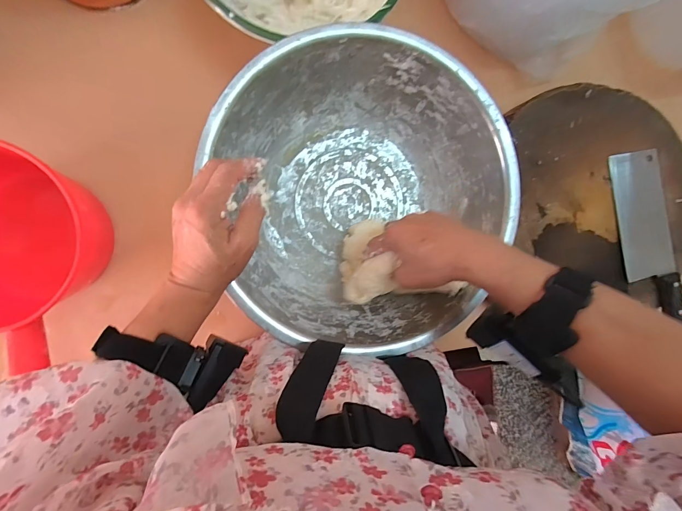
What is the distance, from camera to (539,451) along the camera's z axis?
133.2 cm

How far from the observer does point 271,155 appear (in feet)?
1.375

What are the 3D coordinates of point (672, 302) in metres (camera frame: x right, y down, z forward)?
(0.481, 0.069, 0.475)

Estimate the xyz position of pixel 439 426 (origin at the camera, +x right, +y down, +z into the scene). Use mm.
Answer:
(71, 123, 235)

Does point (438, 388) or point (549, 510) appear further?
point (438, 388)

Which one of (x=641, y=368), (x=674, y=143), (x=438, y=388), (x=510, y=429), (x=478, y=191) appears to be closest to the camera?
(x=641, y=368)

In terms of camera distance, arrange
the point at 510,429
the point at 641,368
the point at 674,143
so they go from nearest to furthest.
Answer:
the point at 641,368, the point at 674,143, the point at 510,429

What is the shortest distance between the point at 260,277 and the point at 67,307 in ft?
0.798

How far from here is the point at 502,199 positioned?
15.07 inches

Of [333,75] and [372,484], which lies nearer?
[372,484]

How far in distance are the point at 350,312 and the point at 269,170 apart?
0.211 meters

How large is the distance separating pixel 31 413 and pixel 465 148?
1.509 ft

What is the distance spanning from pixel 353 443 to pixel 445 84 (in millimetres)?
368

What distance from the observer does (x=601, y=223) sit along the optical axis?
1.547 feet

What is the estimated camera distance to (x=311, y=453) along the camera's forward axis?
17.7cm

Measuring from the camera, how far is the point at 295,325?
0.357 m

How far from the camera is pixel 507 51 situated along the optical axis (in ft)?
1.446

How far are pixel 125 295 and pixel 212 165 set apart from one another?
0.250 meters

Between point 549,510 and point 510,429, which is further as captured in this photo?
point 510,429

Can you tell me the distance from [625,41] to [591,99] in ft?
0.378

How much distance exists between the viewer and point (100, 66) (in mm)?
496

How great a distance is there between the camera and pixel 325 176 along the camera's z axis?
0.439 meters

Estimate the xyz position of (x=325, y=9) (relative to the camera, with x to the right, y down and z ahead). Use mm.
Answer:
(-17, -266, 354)
